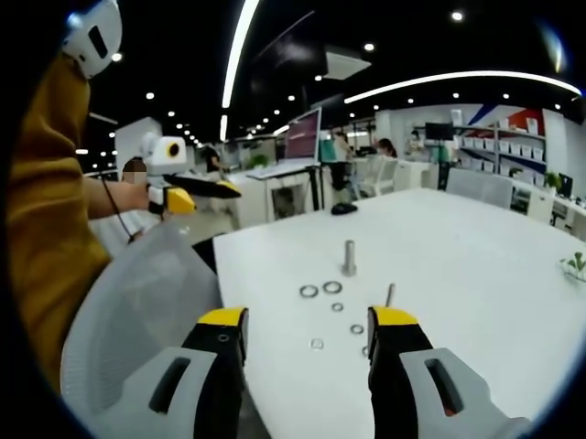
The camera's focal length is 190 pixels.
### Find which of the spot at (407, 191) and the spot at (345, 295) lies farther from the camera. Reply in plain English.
The more distant is the spot at (407, 191).

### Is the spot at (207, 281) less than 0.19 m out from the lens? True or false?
False.

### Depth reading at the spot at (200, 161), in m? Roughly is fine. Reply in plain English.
That's 4.1 m.

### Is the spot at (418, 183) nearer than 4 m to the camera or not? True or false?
True.

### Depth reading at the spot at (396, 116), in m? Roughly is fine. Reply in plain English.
The camera is 3.8 m from the spot at (396, 116).

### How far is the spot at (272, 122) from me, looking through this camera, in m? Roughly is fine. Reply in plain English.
The depth is 4.0 m.

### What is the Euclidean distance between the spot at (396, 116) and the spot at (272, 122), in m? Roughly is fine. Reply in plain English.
Approximately 3.0 m.

